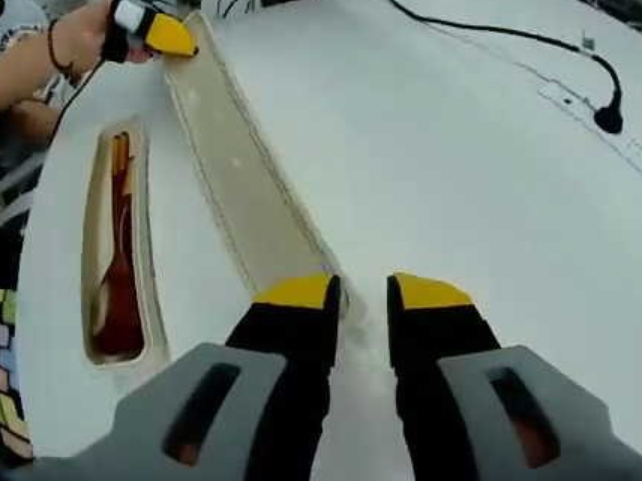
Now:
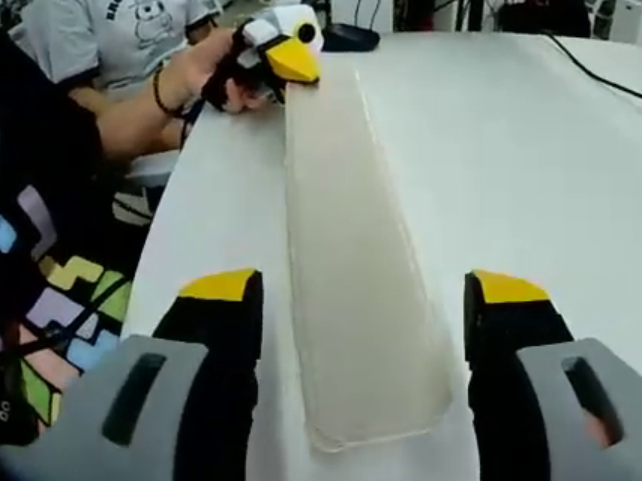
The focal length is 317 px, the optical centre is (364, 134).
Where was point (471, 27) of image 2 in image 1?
out of view
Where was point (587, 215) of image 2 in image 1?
[363, 159]
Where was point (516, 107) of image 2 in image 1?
[313, 64]
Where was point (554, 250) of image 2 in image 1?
[313, 202]
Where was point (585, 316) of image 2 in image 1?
[346, 268]
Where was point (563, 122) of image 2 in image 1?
[362, 68]
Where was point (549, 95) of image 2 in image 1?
[357, 44]
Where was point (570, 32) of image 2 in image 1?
out of view
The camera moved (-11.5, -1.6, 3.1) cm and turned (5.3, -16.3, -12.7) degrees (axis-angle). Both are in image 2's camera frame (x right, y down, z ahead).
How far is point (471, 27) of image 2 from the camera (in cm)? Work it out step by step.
Same point in image 1: out of view, so can't triangulate
Depth by eye ~ 70.6 cm
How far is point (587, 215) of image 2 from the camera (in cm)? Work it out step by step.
Same point in image 1: (363, 159)
Lens distortion: too large to triangulate
Depth by eye ~ 19.8 cm
